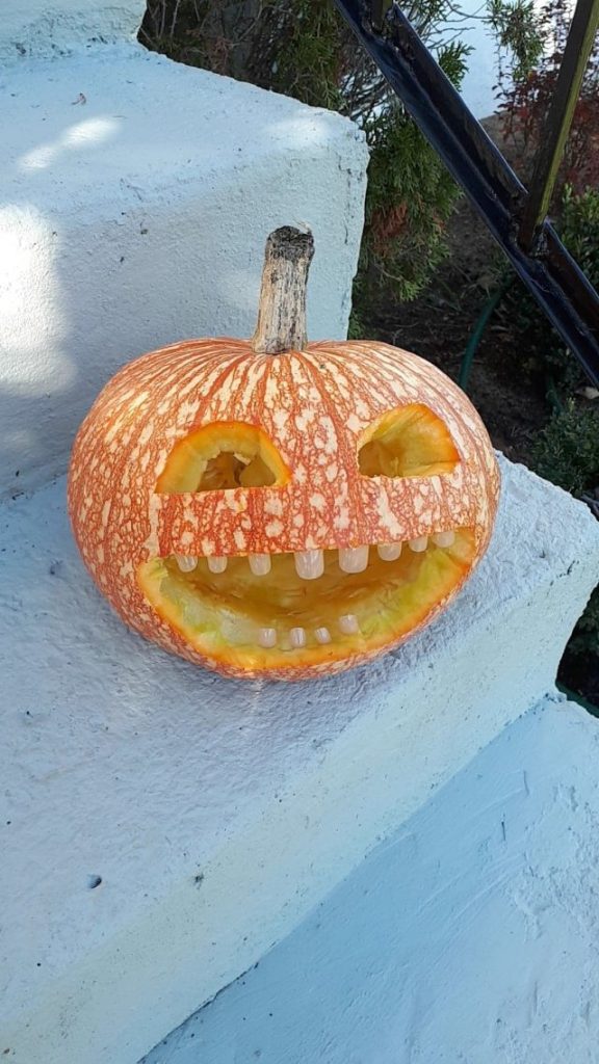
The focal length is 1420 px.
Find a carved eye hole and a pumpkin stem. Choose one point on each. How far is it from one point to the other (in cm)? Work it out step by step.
Carved eye hole: at (223, 459), depth ≈ 85.3 cm
Pumpkin stem: at (284, 293), depth ≈ 84.5 cm
Difference in the image plane ≈ 10.5 cm
Depth difference = 85.3 - 84.5 = 0.8 cm
Straight-line distance = sqrt(difference in the image plane^2 + depth difference^2) = sqrt(10.5^2 + 0.8^2) = 10.5 cm
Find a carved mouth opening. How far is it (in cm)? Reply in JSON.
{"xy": [304, 600], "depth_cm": 85.7}
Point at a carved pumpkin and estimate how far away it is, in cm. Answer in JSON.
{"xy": [283, 490], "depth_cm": 78.1}
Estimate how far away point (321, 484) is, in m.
0.784
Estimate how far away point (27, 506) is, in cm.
100.0
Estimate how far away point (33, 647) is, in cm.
89.0
